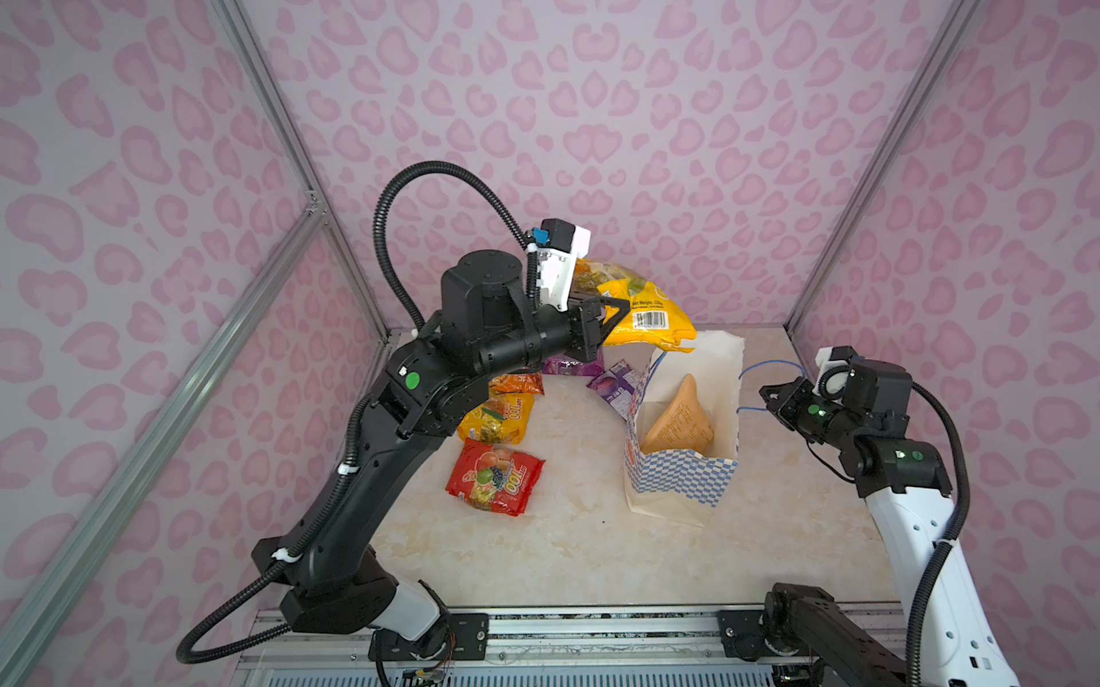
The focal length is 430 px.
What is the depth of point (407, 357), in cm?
38.4
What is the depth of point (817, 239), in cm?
106.0
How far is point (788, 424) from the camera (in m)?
0.65
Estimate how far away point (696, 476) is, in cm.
74.0
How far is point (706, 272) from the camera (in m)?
1.13
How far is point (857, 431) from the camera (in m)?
0.53
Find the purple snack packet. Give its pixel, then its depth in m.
(619, 385), 1.067 m
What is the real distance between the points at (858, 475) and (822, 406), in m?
0.12
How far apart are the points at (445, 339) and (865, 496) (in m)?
0.50
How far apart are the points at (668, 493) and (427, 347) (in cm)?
58.6
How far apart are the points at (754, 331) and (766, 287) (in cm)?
13.1
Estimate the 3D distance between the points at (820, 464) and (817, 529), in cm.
37.4
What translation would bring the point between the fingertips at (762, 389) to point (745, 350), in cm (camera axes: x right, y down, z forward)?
0.4, -7.0, 7.9
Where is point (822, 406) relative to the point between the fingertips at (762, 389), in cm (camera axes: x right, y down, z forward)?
2.5, 1.7, -13.0
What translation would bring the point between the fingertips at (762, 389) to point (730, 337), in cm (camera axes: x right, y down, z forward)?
-1.0, -9.7, 11.4
